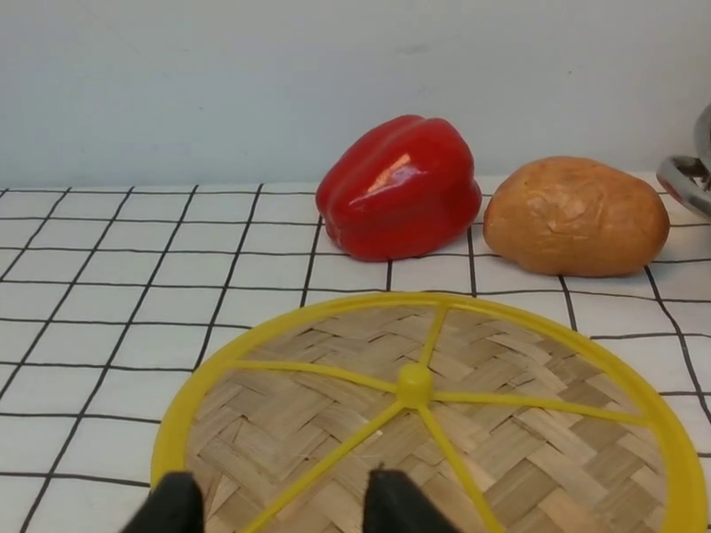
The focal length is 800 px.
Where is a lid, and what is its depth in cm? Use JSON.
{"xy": [494, 443], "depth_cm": 33.4}
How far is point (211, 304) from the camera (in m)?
0.456
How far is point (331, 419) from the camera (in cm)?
35.5
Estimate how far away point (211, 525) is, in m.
0.308
